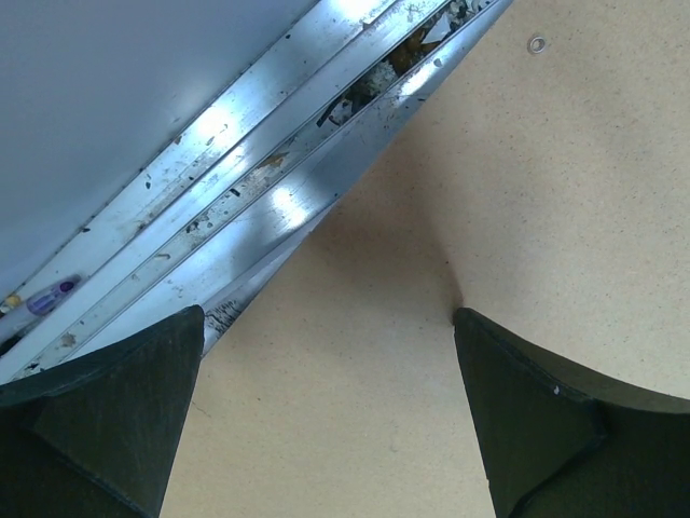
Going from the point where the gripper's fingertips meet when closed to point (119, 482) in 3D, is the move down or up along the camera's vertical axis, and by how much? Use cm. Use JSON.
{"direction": "down", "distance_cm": 3.1}

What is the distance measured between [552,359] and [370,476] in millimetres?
125

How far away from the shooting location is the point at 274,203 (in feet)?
0.532

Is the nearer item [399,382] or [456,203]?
[456,203]

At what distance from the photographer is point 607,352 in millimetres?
157

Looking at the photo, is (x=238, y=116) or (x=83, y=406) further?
(x=238, y=116)

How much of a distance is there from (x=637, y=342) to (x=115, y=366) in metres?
0.171

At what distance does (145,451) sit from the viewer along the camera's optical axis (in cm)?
10.6

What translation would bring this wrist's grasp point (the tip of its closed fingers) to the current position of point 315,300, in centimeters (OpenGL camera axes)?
(-0.5, 0.6, -0.4)

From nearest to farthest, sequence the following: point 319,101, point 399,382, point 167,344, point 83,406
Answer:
point 83,406 < point 167,344 < point 319,101 < point 399,382

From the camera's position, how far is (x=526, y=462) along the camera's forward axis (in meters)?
0.092

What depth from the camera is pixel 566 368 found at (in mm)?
91

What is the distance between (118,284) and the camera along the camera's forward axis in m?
0.183

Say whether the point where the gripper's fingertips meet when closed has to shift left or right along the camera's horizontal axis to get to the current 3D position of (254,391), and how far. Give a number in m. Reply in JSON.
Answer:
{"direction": "left", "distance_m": 0.031}

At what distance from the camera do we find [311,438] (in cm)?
18.1

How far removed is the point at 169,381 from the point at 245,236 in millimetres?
66

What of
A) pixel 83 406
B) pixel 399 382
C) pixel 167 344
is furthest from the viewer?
pixel 399 382

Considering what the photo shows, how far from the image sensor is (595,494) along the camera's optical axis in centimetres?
6.9

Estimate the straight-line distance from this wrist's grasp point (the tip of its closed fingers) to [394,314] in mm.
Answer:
24

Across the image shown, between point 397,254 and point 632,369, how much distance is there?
0.103 metres

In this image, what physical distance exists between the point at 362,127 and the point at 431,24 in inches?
1.54

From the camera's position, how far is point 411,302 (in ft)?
0.499

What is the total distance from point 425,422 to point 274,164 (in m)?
0.121

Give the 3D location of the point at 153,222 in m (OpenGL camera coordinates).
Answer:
(-0.078, 0.017, -0.169)

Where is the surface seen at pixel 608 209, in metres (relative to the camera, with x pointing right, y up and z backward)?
(0.084, 0.018, -0.135)

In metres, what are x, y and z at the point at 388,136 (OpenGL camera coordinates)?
(0.014, 0.045, -0.147)
